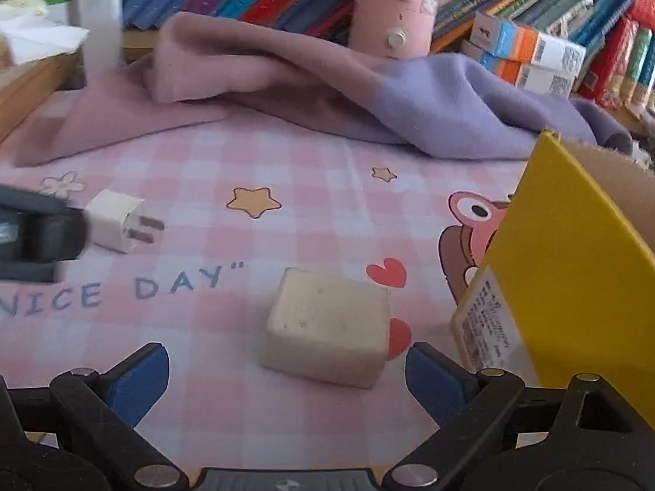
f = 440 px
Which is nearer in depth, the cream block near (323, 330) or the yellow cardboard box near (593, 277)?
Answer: The yellow cardboard box
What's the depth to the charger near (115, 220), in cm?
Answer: 23.1 centimetres
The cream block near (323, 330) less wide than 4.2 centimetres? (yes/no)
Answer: No
